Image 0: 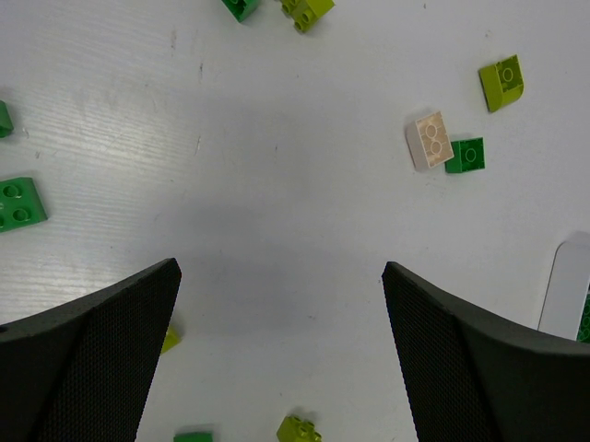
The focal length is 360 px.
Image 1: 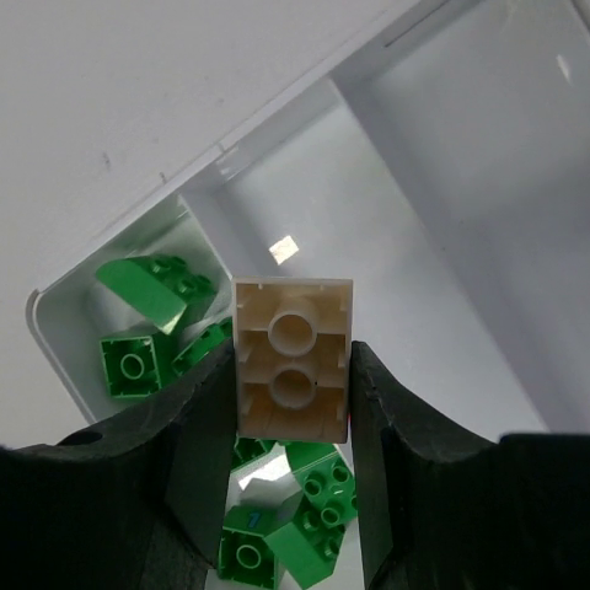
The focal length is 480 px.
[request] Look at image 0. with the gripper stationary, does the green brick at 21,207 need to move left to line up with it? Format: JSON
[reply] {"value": false}
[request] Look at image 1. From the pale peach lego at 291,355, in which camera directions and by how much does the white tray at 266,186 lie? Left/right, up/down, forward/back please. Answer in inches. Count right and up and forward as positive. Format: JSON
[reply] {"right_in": -0.6, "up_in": 2.7, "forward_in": 3.9}
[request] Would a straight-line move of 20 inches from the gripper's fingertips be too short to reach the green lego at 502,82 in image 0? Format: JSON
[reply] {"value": false}
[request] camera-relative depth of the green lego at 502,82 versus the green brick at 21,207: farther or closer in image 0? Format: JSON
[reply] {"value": "farther"}
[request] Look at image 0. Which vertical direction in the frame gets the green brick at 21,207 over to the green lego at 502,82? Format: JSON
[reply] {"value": "up"}
